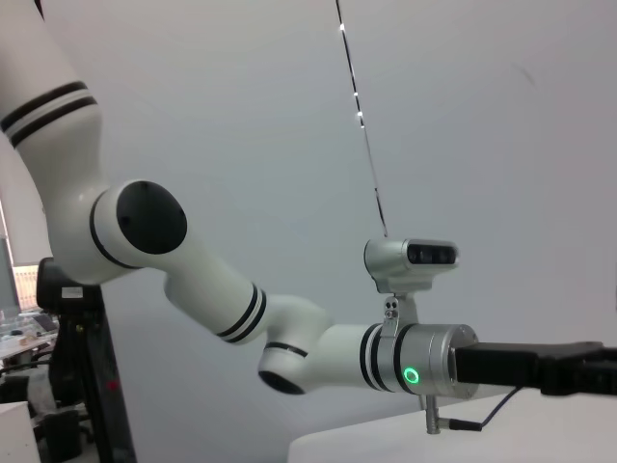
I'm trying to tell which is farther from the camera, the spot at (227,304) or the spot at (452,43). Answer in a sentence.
The spot at (452,43) is the more distant one.
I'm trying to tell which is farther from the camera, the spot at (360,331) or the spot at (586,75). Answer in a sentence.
The spot at (586,75) is the more distant one.
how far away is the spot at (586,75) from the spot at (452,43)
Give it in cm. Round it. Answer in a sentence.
It comes to 21cm.
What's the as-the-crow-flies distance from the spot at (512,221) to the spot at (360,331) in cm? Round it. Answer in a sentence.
It's about 44cm.
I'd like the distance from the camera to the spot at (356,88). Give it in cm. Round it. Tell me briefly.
88cm, roughly.
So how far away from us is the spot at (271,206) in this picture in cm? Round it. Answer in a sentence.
It's 89cm away.
